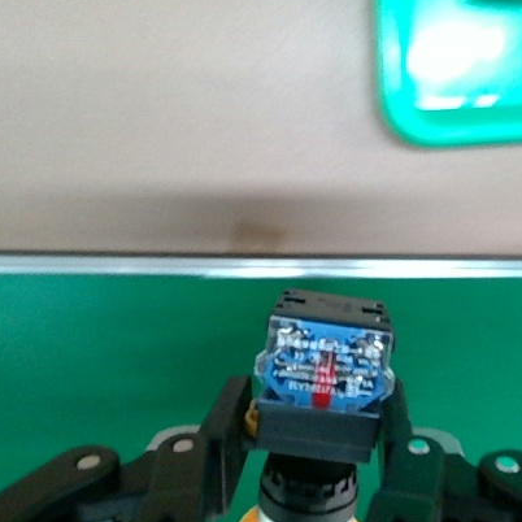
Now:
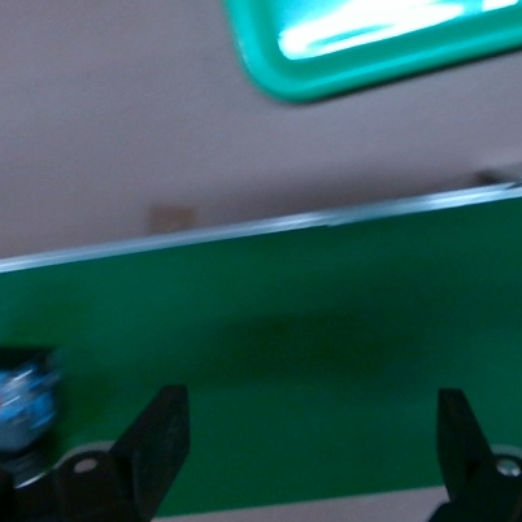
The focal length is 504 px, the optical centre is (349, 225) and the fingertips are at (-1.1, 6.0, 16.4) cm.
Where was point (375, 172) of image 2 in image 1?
[472, 224]
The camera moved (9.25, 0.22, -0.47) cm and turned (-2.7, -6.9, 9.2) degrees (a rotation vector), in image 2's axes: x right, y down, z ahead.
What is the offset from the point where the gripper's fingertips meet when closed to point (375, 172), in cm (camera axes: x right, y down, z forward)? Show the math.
Match in image 1: (472, 224)
Lens distortion: small
Corrected for the turn = (472, 224) rotated by (2.7, 6.9, -9.2) degrees = (535, 174)
Disparity in x = 535 − 375 = 160 px
Pixels from centre = 535 − 349 = 186 px
Depth = (focal length × move right − pixels from centre × move ahead) ÷ disparity = (504 × 9.25 − 186 × (-0.47)) ÷ 160 = (4662 − (-87.42)) ÷ 160 = 4749.42 ÷ 160 = 29.7 cm
Right of the camera = (x − centre x) × depth ÷ focal length = (375 − 349) × 29.7 ÷ 504 = 1.5 cm
Down from the camera = (y − centre y) × depth ÷ focal length = (172 − 225) × 29.7 ÷ 504 = -3.1 cm
From the fingertips = (right, down, depth) − fingertips = (1.5, -3.1, 29.7) − (-1.1, 6.0, 16.4) = (2.6, -9.1, 13.3) cm
Between the fingers? no
